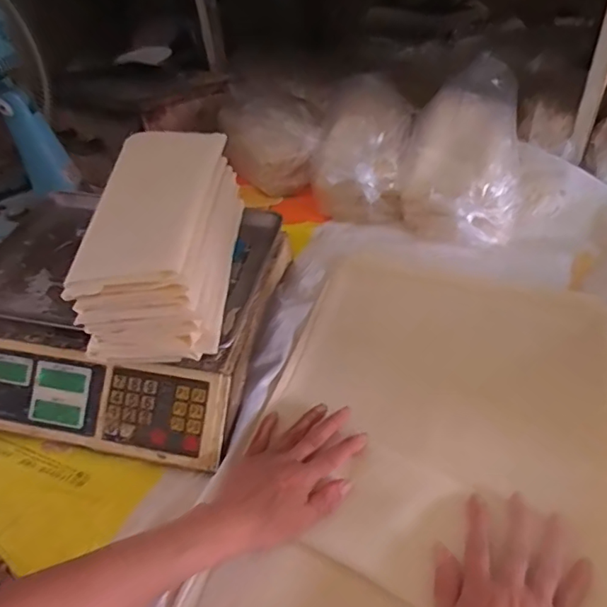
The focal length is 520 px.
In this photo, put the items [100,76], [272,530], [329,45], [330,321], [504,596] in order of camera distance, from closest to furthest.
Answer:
[504,596] < [272,530] < [330,321] < [100,76] < [329,45]

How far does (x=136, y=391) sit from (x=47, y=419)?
0.344 ft

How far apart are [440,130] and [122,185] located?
45.2 centimetres

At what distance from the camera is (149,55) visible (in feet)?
4.39

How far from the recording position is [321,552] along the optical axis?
0.45 meters

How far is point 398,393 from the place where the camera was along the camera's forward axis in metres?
0.55

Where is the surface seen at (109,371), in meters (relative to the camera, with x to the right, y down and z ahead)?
(-0.200, 0.069, 0.536)

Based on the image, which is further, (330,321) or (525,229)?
(525,229)

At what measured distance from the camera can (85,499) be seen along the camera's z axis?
506mm

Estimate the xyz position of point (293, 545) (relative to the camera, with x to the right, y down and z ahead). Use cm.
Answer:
(-0.8, 21.0, 45.2)

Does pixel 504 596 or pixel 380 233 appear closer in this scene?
pixel 504 596

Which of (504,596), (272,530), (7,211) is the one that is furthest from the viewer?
(7,211)

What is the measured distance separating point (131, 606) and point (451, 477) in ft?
0.93

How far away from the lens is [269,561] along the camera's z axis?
449mm

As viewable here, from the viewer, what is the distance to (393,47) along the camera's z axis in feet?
4.41

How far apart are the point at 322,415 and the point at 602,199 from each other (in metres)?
0.54

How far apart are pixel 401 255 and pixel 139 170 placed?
1.141 feet

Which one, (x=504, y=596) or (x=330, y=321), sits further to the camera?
(x=330, y=321)

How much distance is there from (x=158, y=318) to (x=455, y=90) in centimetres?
57.2

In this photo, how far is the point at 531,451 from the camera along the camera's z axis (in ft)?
1.58

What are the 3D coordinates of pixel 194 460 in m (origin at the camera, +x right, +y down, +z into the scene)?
(-0.108, 0.155, 0.515)

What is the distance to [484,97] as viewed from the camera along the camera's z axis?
745mm

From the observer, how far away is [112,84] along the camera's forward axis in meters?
1.06
